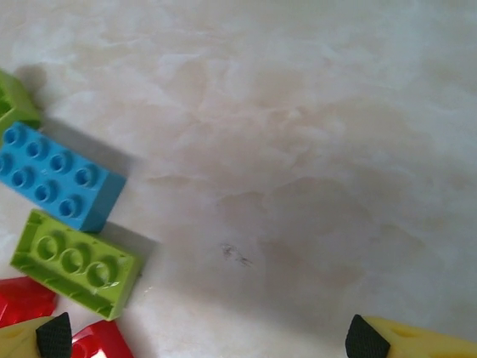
(1) Tap the red lego at pixel [2, 302] on its right side, camera view. Does the red lego at pixel [2, 302] end up farther or closer, relative to the blue brick at pixel [75, 190]? Format: JSON
Solution: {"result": "farther"}
(2) If the column index for the red lego at pixel [2, 302] were accidentally copied from the blue brick at pixel [75, 190], would it be too large or too small, with columns numbered left to right? Format: JSON
Solution: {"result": "too large"}
